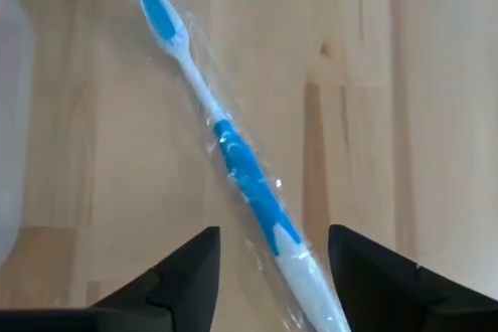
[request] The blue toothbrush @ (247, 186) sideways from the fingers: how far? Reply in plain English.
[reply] Lining my fingers up with the blue toothbrush @ (247, 186) takes a sideways move of 1.1 cm to the left.
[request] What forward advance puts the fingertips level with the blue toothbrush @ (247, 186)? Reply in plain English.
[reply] Looking down the gripper's axis, the fingertips are behind the blue toothbrush @ (247, 186) by 3.4 cm.
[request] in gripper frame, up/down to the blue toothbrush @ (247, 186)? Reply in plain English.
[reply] The up/down move of the end effector in its own frame that lines it up with the blue toothbrush @ (247, 186) is 0.4 cm up.
